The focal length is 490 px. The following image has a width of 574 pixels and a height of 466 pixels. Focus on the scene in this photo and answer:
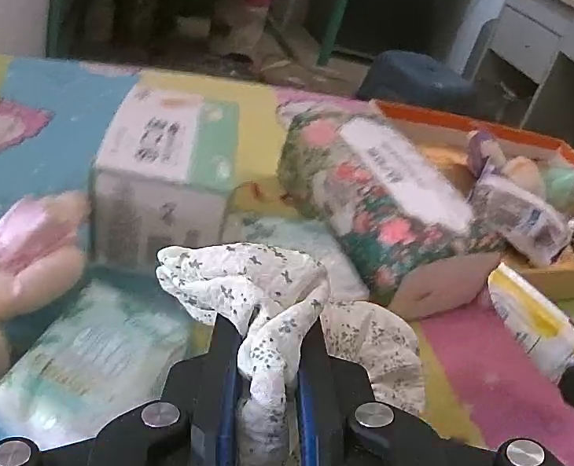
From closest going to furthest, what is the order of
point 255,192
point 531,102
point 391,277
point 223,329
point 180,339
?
point 223,329
point 180,339
point 391,277
point 255,192
point 531,102

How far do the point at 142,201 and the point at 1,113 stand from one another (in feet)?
0.662

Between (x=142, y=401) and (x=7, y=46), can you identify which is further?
(x=7, y=46)

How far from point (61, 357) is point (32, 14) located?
39.74 inches

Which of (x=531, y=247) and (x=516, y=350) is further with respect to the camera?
(x=531, y=247)

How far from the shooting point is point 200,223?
22.7cm

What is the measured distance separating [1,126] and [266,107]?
241 mm

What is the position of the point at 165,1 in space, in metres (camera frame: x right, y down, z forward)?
(-0.517, -0.982, 1.853)

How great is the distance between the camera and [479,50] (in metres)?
1.696

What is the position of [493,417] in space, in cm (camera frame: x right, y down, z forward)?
(11.3, 10.3, 23.6)

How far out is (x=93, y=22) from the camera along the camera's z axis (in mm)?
1694

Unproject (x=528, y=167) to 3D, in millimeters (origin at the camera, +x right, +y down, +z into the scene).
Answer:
(210, -53, 382)

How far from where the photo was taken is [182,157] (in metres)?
0.223

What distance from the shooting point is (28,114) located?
331 mm

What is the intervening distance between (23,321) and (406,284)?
192 mm

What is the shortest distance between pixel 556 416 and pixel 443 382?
8.1 cm

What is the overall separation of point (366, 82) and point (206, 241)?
122.5cm

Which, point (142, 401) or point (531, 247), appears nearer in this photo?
point (142, 401)

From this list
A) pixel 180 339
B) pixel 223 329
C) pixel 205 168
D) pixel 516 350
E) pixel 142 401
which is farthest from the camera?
pixel 516 350

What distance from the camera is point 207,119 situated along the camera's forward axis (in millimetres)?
258

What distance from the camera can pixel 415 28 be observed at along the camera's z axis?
7.795 feet

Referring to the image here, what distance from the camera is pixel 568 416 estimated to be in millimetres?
245

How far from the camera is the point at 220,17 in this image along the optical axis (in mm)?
1797
